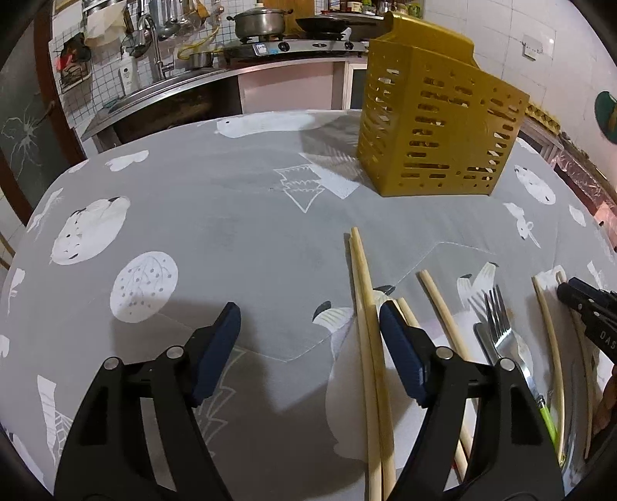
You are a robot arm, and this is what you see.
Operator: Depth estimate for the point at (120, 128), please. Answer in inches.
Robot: 23.6 in.
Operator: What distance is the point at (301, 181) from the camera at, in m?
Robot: 0.201 m.
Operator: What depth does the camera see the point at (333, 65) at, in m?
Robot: 0.966 m.
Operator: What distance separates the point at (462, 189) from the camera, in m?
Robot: 0.199 m.
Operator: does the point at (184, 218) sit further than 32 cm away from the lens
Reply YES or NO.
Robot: NO.
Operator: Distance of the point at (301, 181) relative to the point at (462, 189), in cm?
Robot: 16.1 cm.
